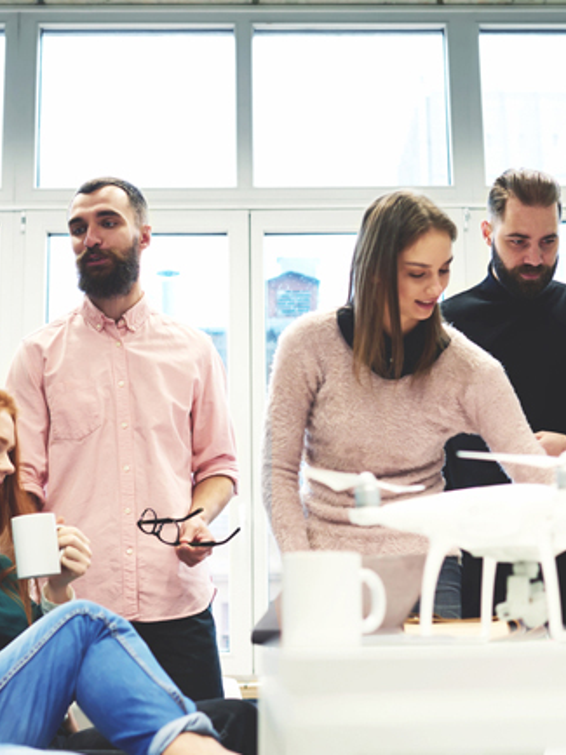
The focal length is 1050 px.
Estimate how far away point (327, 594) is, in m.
0.925
